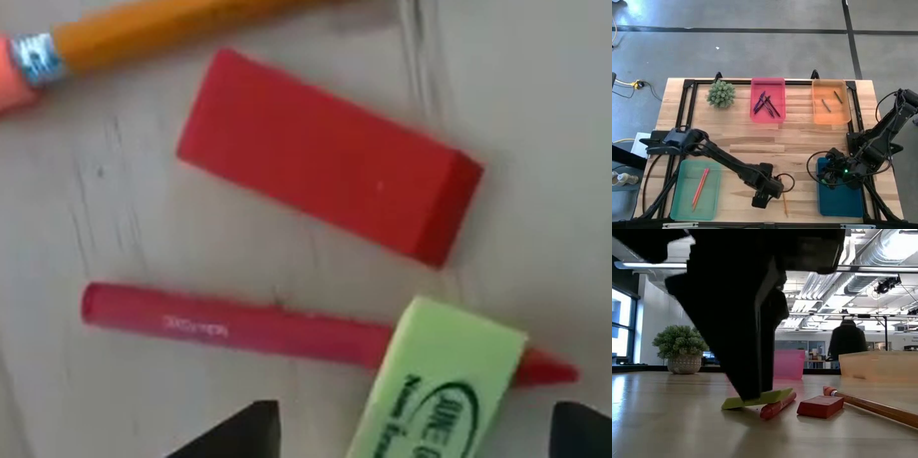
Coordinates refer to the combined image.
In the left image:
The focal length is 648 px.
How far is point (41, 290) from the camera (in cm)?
11.8
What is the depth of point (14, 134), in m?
0.115
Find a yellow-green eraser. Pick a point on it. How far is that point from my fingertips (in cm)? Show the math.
Where the fingertips would meet: at (429, 435), depth ≈ 11.0 cm
Yellow-green eraser: at (423, 421), depth ≈ 10.9 cm
Forward = object depth − fingertip depth = 10.9 − 11.0 = -0.1 cm
Right of the fingertips ≈ -0.1 cm
Down from the fingertips ≈ -0.3 cm
Total distance = √(forward² + right² + down²) = √((-0.1)² + (-0.1)² + (-0.3)²) = 0.3 cm
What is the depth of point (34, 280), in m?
0.118
